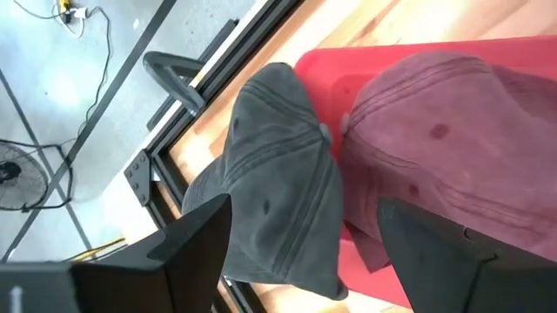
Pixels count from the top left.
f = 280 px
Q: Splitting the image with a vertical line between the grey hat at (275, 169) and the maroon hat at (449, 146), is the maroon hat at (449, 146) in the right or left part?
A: right
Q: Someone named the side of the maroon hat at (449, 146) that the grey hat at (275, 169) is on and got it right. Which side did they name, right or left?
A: left
